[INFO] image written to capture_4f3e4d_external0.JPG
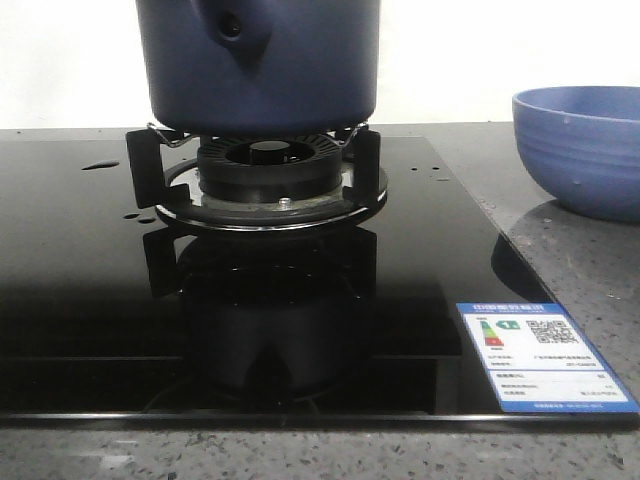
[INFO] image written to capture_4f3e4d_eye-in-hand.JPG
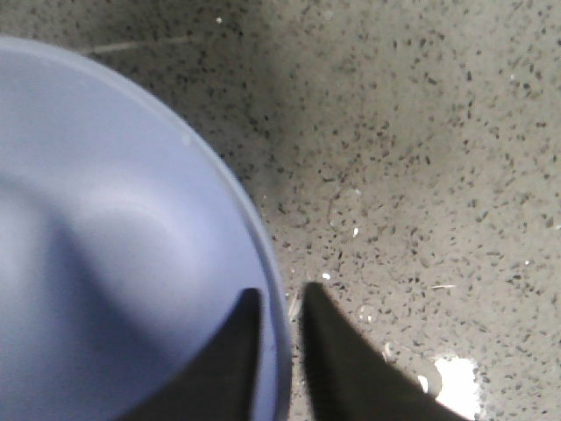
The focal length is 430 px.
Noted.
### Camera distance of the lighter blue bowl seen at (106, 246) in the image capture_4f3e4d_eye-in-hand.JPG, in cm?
16.9 centimeters

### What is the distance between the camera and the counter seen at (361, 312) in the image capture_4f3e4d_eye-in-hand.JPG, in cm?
17.2 centimeters

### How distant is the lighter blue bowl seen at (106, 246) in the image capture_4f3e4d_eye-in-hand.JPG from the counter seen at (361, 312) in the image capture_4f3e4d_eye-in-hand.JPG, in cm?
10.4 centimeters

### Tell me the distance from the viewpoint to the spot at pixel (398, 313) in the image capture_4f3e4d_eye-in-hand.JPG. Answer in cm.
17.1 centimeters

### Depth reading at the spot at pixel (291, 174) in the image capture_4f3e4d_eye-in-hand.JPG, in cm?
17.1 centimeters

